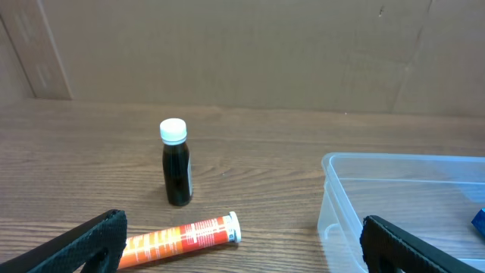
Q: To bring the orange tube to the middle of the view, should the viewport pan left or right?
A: left
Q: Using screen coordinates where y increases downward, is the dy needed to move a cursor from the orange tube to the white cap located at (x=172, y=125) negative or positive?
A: negative
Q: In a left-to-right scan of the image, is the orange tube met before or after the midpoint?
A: before
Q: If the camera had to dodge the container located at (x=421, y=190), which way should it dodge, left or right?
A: left
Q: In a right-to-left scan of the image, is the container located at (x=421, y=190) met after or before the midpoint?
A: before
